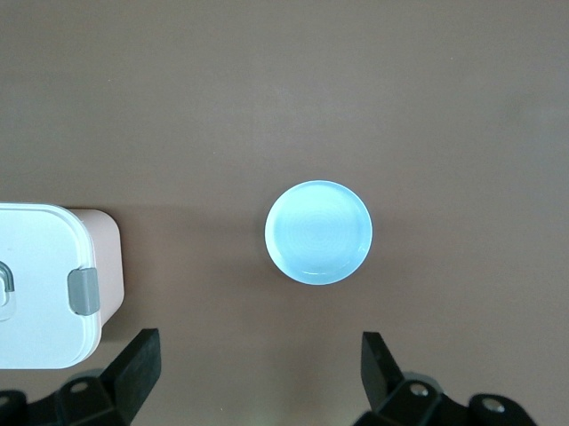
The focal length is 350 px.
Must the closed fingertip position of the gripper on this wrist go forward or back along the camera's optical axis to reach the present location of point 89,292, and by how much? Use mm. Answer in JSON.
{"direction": "forward", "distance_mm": 310}

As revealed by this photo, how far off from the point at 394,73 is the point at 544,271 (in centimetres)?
44.6

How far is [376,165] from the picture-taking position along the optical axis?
59.2 cm

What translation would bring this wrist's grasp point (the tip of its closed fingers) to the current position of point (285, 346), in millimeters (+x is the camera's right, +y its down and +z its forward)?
(9, 189, 481)

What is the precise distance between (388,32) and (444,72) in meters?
0.113

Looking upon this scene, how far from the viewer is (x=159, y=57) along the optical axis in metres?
0.571

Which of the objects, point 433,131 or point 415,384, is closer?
point 415,384

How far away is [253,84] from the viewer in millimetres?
575

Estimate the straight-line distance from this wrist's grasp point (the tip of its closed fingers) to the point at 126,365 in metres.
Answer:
0.064

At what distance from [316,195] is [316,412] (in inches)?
16.65

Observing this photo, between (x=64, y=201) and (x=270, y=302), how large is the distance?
41.2cm

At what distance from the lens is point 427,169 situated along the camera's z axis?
1.941 feet

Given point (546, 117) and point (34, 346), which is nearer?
point (34, 346)

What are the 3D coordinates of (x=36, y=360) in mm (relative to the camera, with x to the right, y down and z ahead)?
(-358, 210, 487)

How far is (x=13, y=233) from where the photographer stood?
1.496 feet

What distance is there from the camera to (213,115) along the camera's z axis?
0.584m

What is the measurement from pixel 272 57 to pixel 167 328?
522 millimetres

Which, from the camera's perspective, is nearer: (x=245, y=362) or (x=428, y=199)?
(x=428, y=199)

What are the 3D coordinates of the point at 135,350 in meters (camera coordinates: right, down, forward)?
(-0.058, 0.052, 0.130)

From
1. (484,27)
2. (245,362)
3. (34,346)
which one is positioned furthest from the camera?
(245,362)

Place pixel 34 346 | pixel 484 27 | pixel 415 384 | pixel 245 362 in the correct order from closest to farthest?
pixel 415 384 < pixel 34 346 < pixel 484 27 < pixel 245 362

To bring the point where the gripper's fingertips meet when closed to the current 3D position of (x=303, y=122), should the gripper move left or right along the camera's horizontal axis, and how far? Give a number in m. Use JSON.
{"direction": "right", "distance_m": 0.039}

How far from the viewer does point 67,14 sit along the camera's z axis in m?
0.564

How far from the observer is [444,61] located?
565 millimetres

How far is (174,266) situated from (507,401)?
1.944ft

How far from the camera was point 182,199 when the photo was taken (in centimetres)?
60.7

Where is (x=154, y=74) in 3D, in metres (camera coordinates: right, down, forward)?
(-0.223, -0.235, 0.576)
